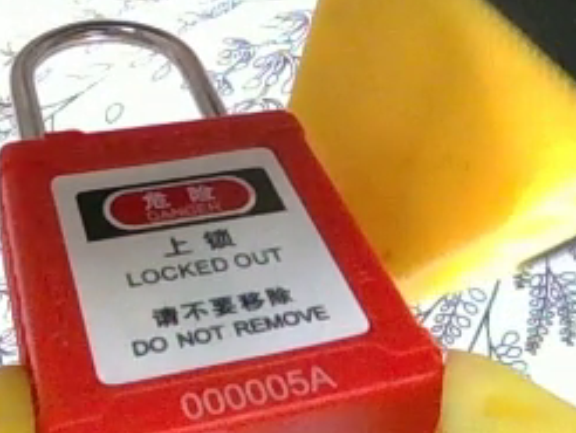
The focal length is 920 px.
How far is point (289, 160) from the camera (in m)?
0.104
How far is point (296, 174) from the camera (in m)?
0.102
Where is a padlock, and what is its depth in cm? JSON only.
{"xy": [209, 317], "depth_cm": 8.5}
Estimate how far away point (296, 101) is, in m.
0.133
